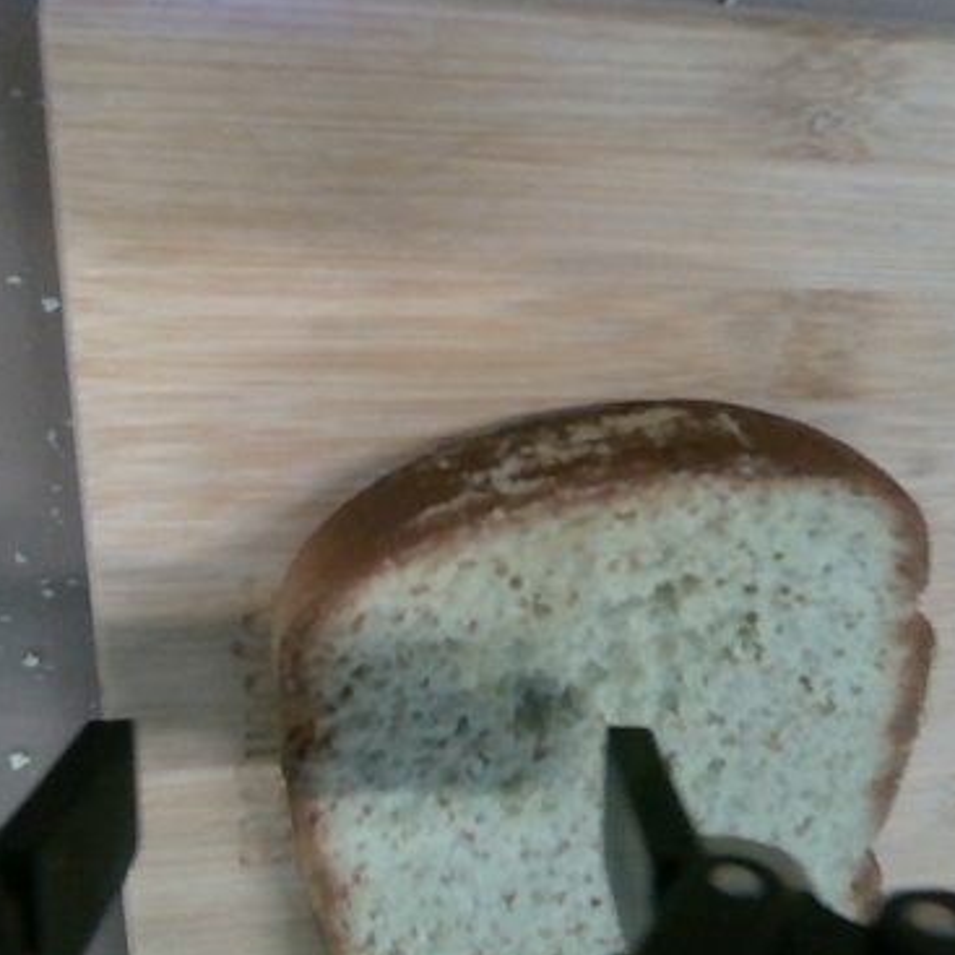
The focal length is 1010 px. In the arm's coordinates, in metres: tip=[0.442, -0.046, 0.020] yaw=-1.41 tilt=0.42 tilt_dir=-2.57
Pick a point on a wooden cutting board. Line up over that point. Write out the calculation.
Wooden cutting board: at (519, 191)
Spot straight below the gripper: (377, 766)
Error right in the picture: about 0.024 m
Error up in the picture: about 0.091 m
Picture right, in the arm's axes = (cos(yaw), sin(yaw)) = (cos(-1.41), sin(-1.41)) = (0.160, -0.987)
Picture up, in the arm's axes = (-sin(yaw), cos(yaw)) = (0.987, 0.160)
Move = error right * picture right + error up * picture up = 0.024 * (0.160, -0.987) + 0.091 * (0.987, 0.160) = (0.094, -0.009) m
New position = tip + move = (0.442, -0.046) + (0.094, -0.009) = (0.536, -0.055) m
Length of the move = sqrt(0.094^2 + (-0.009)^2) = 0.094 m
Lined up before the move (within 0.02 m)? 0.094 >= 0.02, so no
